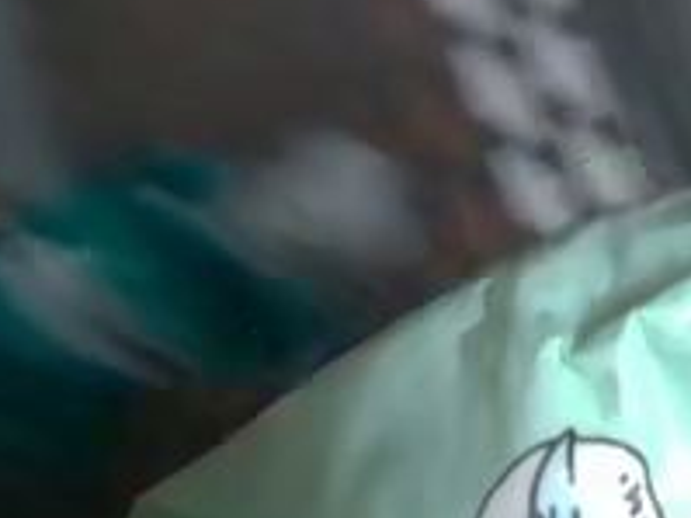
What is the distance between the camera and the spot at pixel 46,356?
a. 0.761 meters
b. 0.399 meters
b. 0.399 meters
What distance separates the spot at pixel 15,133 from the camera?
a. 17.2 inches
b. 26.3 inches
a. 17.2 inches
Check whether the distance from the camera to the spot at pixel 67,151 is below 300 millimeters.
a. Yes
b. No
b. No
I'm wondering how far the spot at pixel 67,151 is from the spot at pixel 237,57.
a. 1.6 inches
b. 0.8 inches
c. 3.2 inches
c. 3.2 inches
